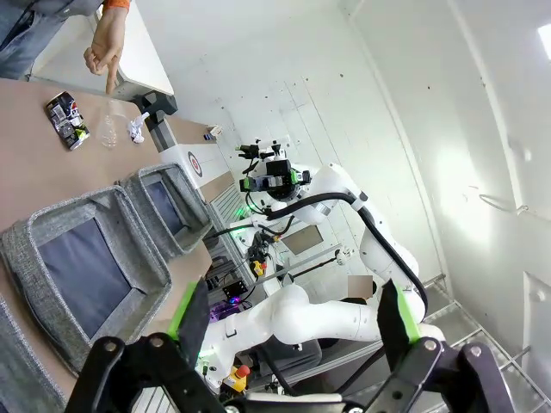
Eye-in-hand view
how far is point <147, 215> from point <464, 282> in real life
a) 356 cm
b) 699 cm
a
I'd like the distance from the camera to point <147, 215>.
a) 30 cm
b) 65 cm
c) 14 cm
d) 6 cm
b
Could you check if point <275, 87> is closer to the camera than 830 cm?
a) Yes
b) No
a
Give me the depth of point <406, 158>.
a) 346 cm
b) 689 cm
a
